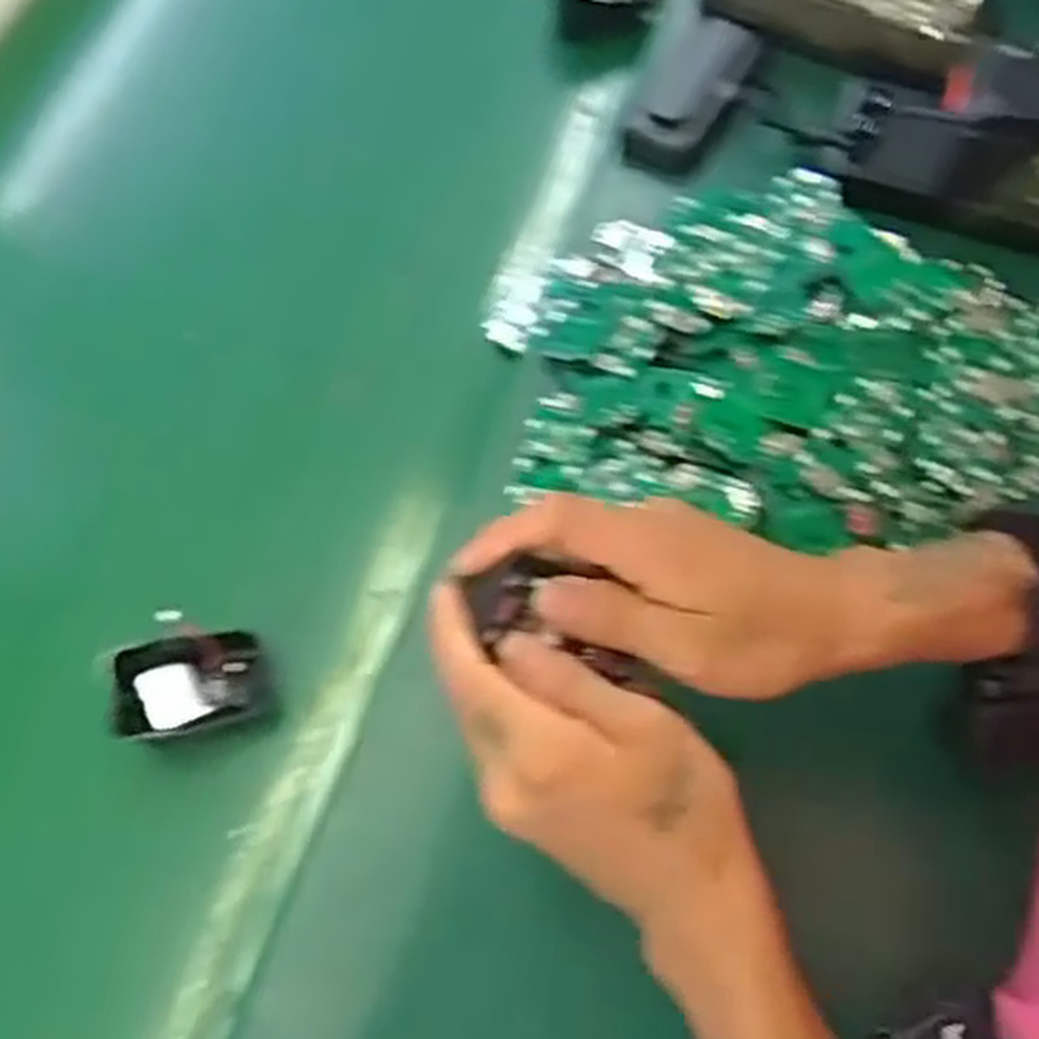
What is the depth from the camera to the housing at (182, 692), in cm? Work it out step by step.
Edges: (112, 699), (270, 669)
True size parallel to the image plane ≈ 7.3 cm
Apparent size = √((270 − 112)² + (699 − 669)²) = 161 px
Focal length ≈ 1150 px
Distance = focal length × true size / apparent size = 1150 × 7.3 / 161 = 52.1 cm
